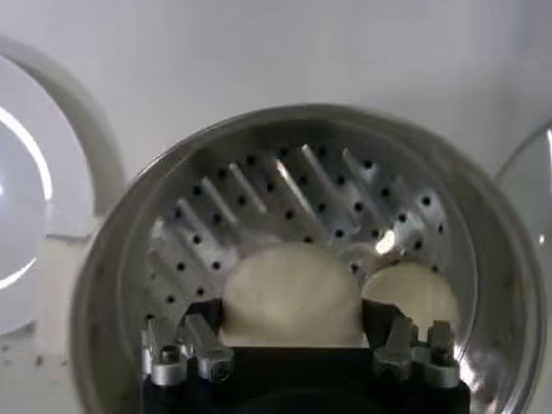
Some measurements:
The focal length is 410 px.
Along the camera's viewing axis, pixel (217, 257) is 31.5 centimetres out.
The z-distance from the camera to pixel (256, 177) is 30.4 centimetres.
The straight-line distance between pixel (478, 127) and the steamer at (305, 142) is 25.4 centimetres.
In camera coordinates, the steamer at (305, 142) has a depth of 29.9 centimetres.
